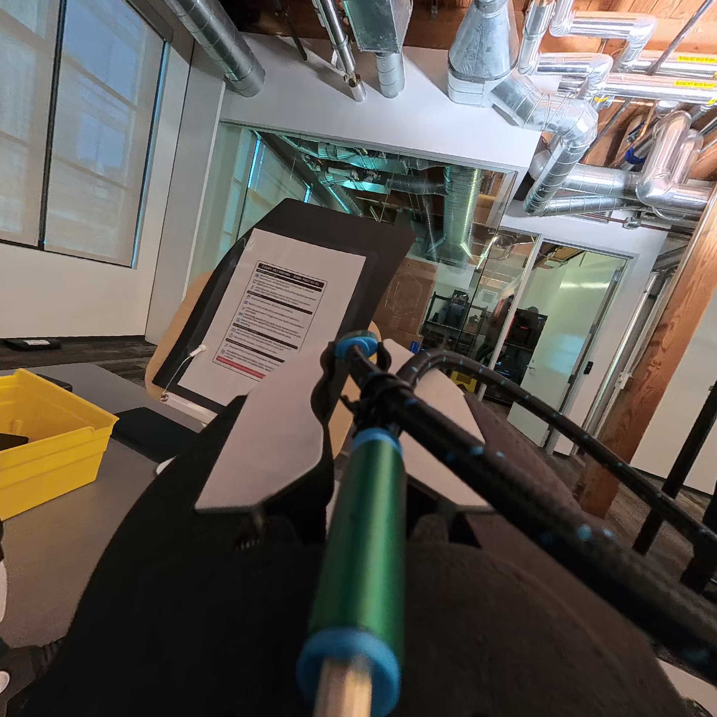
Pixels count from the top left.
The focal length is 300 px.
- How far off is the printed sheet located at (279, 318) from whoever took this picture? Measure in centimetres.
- That's 46 centimetres.
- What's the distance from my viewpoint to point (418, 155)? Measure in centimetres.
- 259 centimetres, roughly.
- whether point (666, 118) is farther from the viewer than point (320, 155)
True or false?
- False.
